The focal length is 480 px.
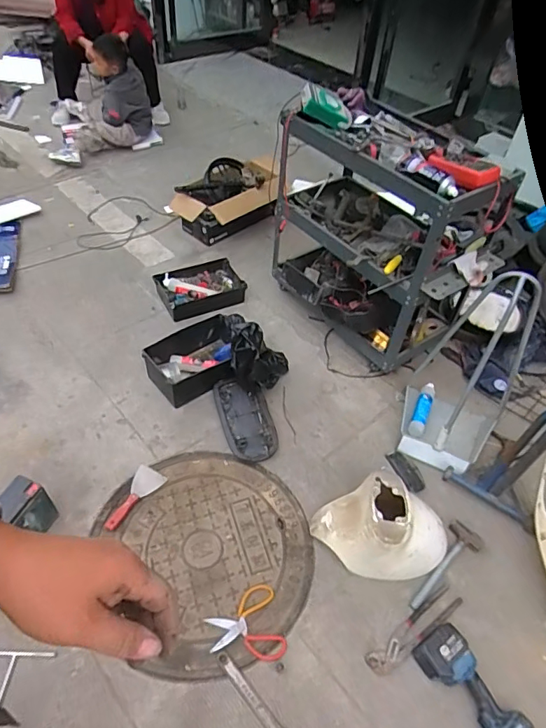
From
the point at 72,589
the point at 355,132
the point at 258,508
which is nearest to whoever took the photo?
the point at 72,589

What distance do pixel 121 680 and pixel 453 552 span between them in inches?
34.51

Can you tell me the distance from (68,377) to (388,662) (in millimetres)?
1207

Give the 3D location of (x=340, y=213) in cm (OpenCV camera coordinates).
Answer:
(24.0, -53.4, 172.2)

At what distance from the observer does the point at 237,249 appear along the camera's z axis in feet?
6.687

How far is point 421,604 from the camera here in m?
1.206

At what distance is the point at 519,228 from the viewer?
7.226 ft

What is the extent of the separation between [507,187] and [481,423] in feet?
2.345

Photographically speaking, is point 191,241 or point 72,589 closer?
point 72,589

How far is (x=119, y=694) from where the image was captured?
1041 millimetres

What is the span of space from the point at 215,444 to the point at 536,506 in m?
0.904

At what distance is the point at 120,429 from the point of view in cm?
144.2

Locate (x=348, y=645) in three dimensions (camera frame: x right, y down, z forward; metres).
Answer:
(0.178, 0.661, 1.135)

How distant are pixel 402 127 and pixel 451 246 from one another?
1.382 feet

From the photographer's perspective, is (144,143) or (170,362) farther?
(144,143)

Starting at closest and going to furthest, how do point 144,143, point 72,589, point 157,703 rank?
point 72,589 → point 157,703 → point 144,143

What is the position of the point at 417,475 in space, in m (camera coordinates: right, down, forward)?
(0.429, 0.331, 1.435)

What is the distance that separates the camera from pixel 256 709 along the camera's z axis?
1.041 metres

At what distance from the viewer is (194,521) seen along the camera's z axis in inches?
51.65

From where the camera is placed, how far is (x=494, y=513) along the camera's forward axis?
1367 mm

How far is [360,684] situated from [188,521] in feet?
1.845

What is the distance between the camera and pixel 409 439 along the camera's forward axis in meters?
1.494

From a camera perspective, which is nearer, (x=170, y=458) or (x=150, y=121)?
(x=170, y=458)
